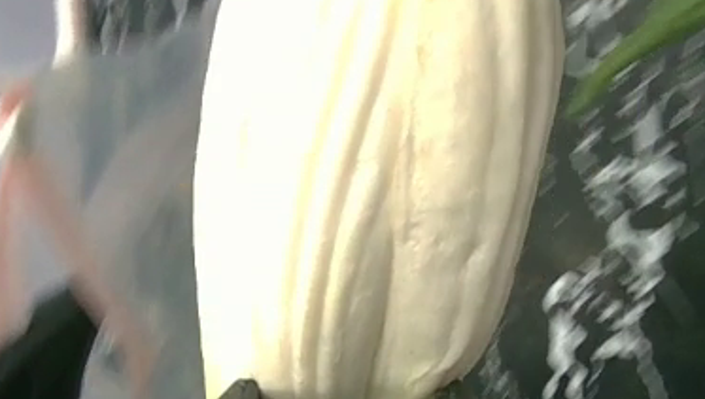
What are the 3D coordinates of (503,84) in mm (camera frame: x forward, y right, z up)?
(120, 22, 16)

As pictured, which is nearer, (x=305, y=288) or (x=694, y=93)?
(x=305, y=288)

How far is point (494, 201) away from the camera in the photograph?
12.4 centimetres

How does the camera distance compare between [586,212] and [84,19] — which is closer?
[586,212]

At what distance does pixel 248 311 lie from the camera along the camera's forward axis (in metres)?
0.132

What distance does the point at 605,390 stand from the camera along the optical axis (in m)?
0.397

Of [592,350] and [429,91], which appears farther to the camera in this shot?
[592,350]

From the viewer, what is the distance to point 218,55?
0.136m

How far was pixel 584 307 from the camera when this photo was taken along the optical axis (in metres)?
0.401

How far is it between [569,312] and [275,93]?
1.035 feet

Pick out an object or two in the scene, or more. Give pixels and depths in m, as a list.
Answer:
- stalk (378, 142): 0.122 m

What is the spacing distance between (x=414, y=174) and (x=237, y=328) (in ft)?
0.130

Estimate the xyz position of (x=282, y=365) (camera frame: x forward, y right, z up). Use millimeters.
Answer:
(130, -11, -27)

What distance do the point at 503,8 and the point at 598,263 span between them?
0.978ft

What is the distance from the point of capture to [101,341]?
0.330 m

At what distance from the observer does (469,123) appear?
0.395 ft

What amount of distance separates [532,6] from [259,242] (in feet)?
0.177

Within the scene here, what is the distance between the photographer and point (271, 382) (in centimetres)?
13.2
